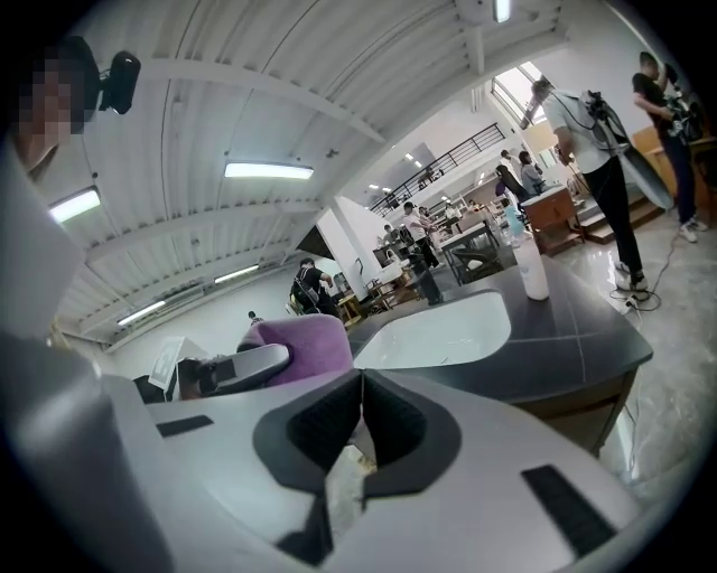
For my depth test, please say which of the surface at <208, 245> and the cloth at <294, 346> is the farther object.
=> the surface at <208, 245>
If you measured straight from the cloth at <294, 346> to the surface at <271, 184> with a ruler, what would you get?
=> approximately 299.9 cm
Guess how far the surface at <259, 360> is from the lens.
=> approximately 13.4 cm
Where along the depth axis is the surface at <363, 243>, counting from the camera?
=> approximately 333.0 cm
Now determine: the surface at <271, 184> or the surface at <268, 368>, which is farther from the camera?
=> the surface at <271, 184>
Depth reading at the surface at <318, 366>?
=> approximately 15.9 cm
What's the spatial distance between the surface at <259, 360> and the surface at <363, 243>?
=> approximately 334.0 cm
